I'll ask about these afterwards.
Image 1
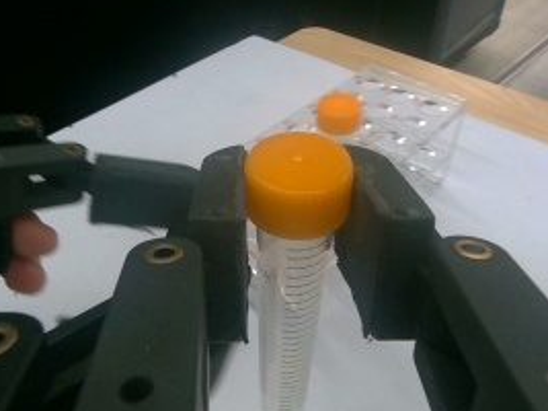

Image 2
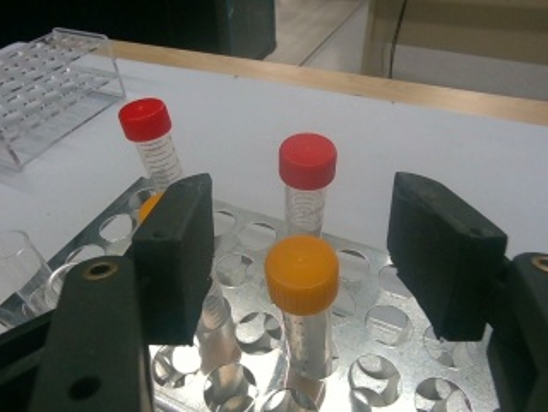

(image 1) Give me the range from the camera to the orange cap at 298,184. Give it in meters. The depth of the orange cap at 298,184 is 0.086 meters.
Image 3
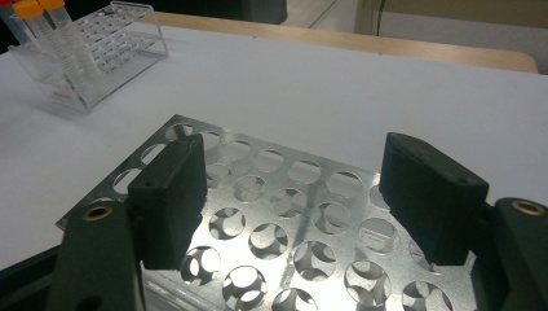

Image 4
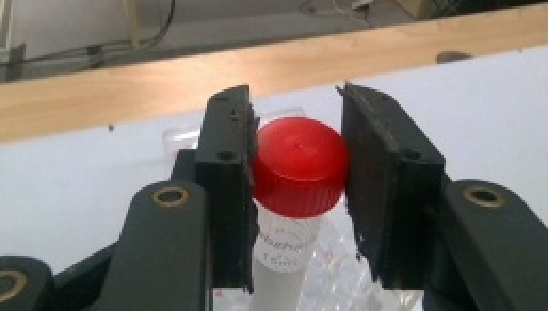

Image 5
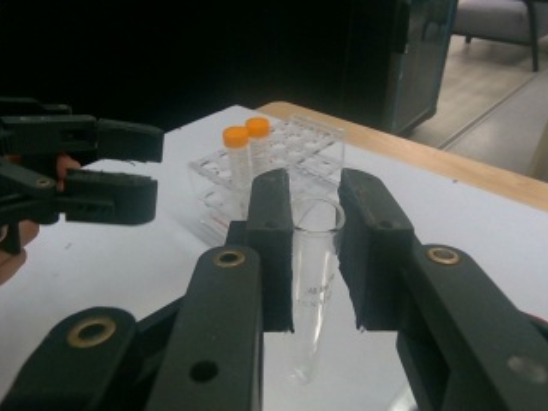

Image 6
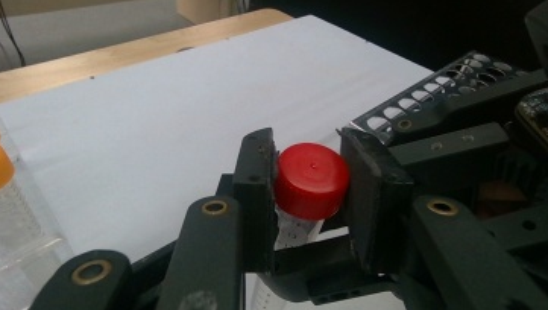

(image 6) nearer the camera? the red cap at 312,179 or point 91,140 For the red cap at 312,179 versus point 91,140, closer to the camera is the red cap at 312,179.
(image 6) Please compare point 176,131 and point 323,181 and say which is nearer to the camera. Of point 176,131 and point 323,181, the lower depth value goes to point 323,181.
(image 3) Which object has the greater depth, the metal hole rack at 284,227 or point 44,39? Comparing how far the metal hole rack at 284,227 and point 44,39 are from the camera, the farther is point 44,39.
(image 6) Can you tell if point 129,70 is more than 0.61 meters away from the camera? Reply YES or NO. NO
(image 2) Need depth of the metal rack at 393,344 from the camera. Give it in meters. The distance between the camera and the metal rack at 393,344 comes out to 0.145 meters.
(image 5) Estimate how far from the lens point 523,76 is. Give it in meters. Along the camera's viewing axis, point 523,76 is 2.760 meters out.
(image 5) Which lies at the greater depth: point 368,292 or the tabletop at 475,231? In terms of distance to the camera, between point 368,292 and the tabletop at 475,231 the larger belongs to the tabletop at 475,231.
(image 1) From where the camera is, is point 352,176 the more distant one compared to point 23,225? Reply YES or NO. NO
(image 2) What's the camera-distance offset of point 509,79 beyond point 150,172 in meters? From the camera, point 509,79 is more distant than point 150,172 by 1.726 meters.
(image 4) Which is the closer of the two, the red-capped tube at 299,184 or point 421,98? Depth-wise, of the red-capped tube at 299,184 and point 421,98, the nearer is the red-capped tube at 299,184.
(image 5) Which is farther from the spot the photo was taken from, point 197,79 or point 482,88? When point 197,79 and point 482,88 are compared by camera distance, the farther is point 482,88.
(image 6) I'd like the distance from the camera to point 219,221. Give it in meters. Point 219,221 has a depth from the camera of 0.068 meters.
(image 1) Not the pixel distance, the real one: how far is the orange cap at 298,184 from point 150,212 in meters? Straight-line distance, the orange cap at 298,184 to point 150,212: 0.082 meters.
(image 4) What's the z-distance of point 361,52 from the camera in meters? The estimated depth of point 361,52 from the camera is 0.477 meters.
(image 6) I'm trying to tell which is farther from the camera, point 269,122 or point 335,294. When point 269,122 and point 335,294 are compared by camera distance, the farther is point 269,122.
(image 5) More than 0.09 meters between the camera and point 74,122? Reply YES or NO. YES
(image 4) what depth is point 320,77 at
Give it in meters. The distance between the lens and point 320,77 is 0.437 meters.
